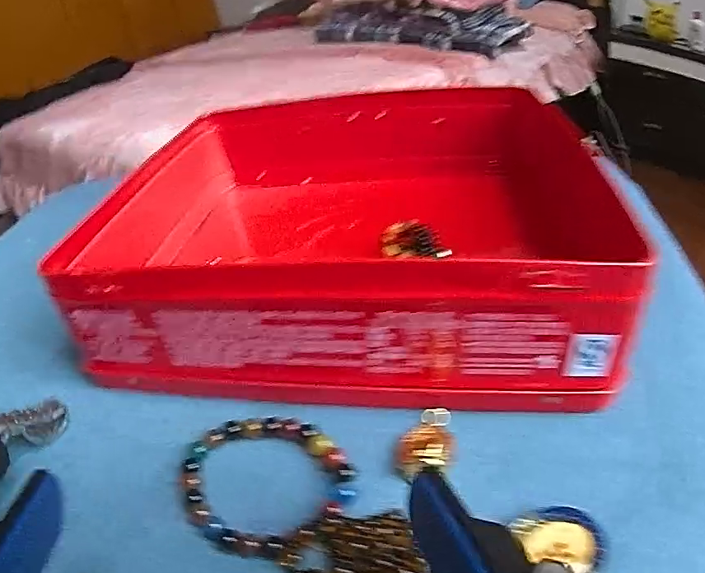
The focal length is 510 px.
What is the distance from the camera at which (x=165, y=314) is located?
0.183 m

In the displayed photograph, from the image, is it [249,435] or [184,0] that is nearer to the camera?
[249,435]

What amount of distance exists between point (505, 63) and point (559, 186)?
1.167 m

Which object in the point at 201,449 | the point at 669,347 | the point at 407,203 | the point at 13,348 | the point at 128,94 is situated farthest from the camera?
the point at 128,94

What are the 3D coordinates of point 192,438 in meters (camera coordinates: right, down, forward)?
(-0.064, 0.061, 0.191)

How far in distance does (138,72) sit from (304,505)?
6.176 feet

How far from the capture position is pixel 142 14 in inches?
114.96

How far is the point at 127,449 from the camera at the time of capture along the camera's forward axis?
187mm

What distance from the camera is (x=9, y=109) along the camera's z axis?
138.8 centimetres

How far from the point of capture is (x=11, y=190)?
1.373m

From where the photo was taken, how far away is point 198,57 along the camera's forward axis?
1.663 meters

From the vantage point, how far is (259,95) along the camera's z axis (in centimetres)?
90.2

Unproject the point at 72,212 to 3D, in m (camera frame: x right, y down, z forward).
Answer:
(-0.256, -0.075, 0.418)

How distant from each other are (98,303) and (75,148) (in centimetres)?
89.4

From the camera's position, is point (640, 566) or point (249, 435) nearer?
point (640, 566)

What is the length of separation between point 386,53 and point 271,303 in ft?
3.869

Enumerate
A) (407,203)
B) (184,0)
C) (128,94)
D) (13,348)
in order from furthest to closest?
(184,0)
(128,94)
(407,203)
(13,348)

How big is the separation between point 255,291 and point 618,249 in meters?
0.141

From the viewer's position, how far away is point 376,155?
0.370 metres

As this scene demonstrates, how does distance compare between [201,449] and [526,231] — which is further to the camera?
[526,231]

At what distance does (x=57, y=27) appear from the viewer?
8.205 feet

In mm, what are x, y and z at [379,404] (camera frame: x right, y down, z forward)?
(11, 46, 195)

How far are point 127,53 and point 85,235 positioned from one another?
3.417 m
